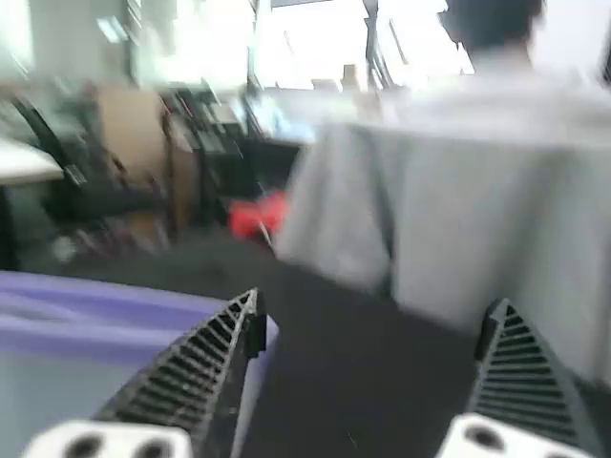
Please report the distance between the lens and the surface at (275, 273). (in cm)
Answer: About 58.4 cm
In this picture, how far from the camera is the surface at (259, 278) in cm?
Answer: About 57.1 cm
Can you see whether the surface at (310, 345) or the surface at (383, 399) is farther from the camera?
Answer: The surface at (310, 345)
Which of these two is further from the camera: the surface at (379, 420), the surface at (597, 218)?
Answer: The surface at (597, 218)
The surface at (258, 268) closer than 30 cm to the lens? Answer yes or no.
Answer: No
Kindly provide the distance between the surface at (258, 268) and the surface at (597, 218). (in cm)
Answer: About 43.2 cm
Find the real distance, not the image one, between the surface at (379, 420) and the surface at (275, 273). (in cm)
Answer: About 26.7 cm
